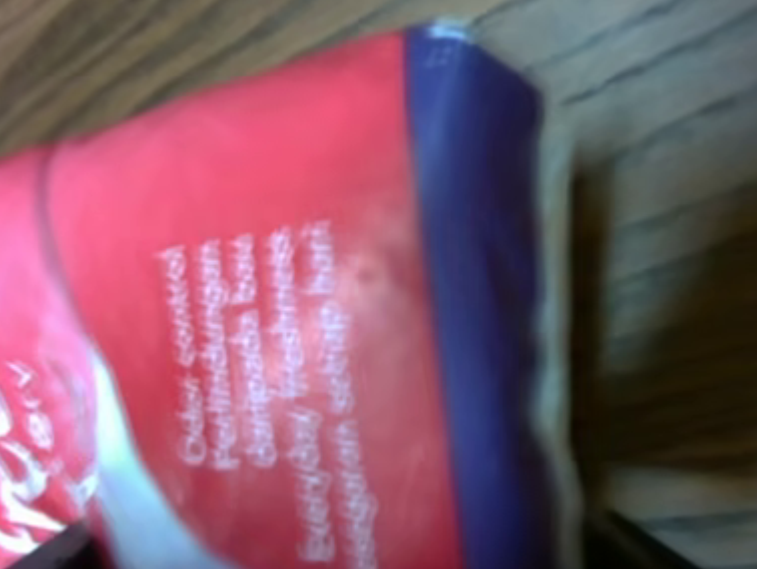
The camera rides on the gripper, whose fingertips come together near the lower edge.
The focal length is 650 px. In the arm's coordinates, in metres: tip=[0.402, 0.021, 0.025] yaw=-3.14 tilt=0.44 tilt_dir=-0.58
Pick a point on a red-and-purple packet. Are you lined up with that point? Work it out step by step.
Red-and-purple packet: pixel (317, 349)
Where the gripper would land: (351, 544)
Error right in the image: about 0.004 m
Error up in the image: about 0.036 m
Image right, in the arm's axes = (cos(yaw), sin(yaw)) = (cos(-3.14), sin(-3.14)) = (-1.000, -0.002)
Image up, in the arm's axes = (-sin(yaw), cos(yaw)) = (0.002, -1.000)
Move = error right * image right + error up * image up = 0.004 * (-1.000, -0.002) + 0.036 * (0.002, -1.000) = (-0.004, -0.036) m
Goal = tip + move = (0.402, 0.021) + (-0.004, -0.036) = (0.398, -0.015) m
Length of the move = sqrt((-0.004)^2 + (-0.036)^2) = 0.036 m
Lined up (within 0.02 m)? 0.036 >= 0.02, so no
